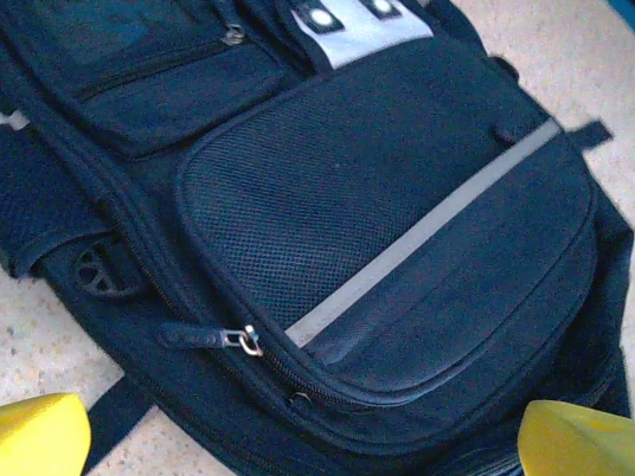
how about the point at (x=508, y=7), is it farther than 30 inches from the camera No.
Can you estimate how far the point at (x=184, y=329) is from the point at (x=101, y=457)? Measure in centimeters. Estimated: 9.9 centimeters.
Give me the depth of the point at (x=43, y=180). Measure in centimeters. Depth: 20.9 centimeters.
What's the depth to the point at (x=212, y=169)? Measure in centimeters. 20.7 centimeters from the camera.
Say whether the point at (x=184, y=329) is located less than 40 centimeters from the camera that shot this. Yes.
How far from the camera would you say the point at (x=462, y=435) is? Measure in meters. Maybe 0.214 meters.
